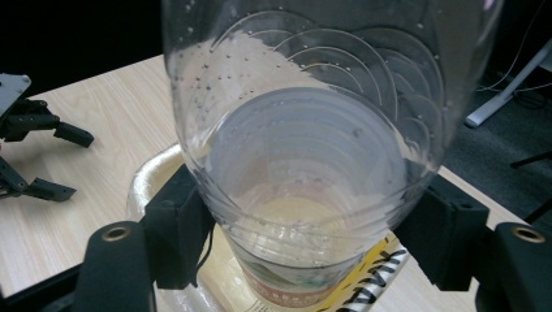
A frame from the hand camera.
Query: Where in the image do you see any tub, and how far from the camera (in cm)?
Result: (146, 189), 18 cm
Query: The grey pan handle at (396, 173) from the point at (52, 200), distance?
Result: not visible
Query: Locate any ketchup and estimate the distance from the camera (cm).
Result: not in frame
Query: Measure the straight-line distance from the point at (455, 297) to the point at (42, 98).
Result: ~61 cm
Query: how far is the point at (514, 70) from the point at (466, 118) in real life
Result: ~56 cm
